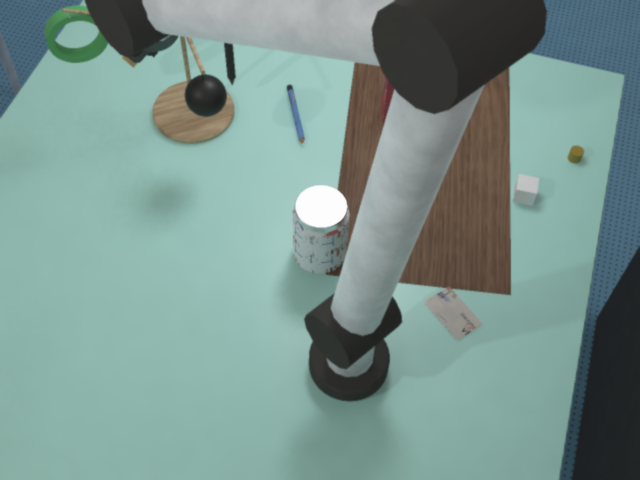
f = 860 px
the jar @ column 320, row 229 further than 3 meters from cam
no
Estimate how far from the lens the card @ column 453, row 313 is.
around 1.40 meters
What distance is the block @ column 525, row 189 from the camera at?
around 1.50 meters
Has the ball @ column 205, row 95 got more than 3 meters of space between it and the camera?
no
